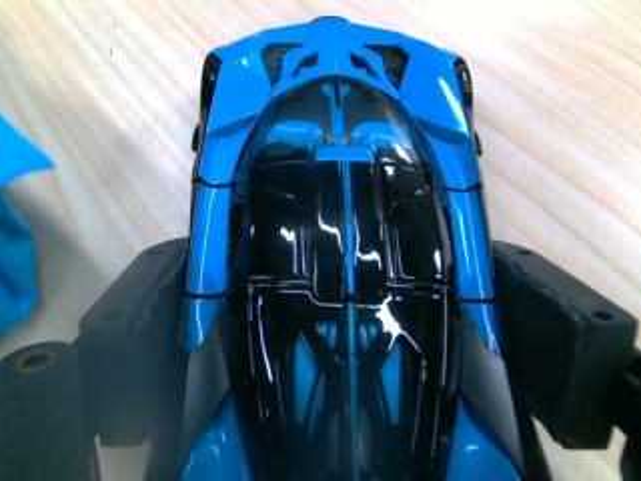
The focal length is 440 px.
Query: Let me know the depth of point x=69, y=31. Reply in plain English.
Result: Looks like 14.2 centimeters.
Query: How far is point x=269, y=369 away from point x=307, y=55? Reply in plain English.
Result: The distance is about 6.1 centimeters.
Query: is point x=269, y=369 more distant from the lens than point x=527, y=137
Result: no
